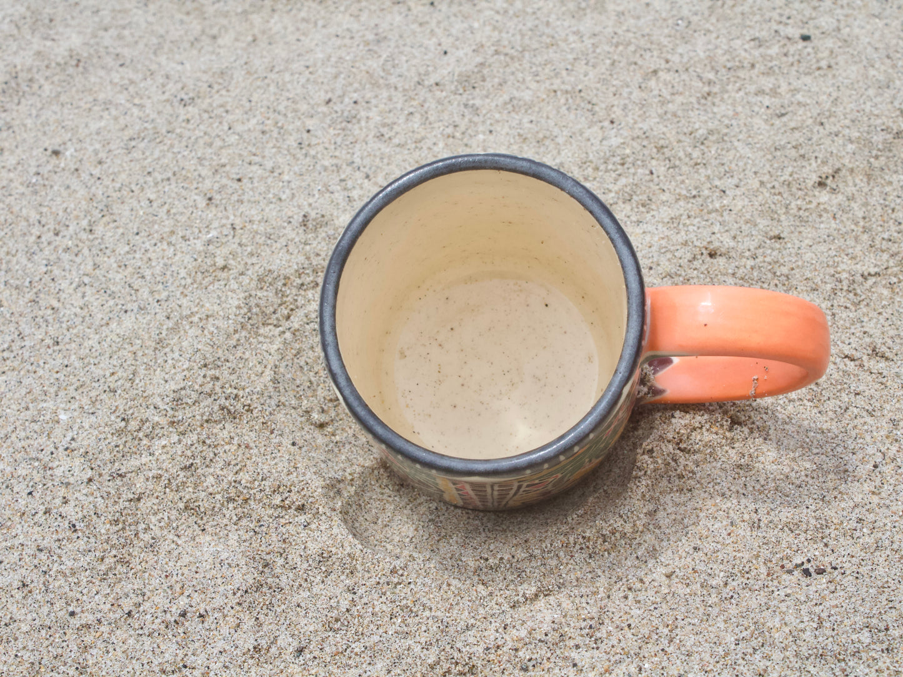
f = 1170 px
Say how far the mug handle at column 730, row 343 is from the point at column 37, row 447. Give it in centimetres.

20.2 centimeters

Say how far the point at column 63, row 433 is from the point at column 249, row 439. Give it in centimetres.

5.7 centimeters

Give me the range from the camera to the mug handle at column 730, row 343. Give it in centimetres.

27.8 centimeters

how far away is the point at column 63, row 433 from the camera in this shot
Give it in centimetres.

34.6 centimeters

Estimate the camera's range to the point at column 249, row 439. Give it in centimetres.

33.8 centimeters

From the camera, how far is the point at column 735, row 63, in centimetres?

39.7 centimeters

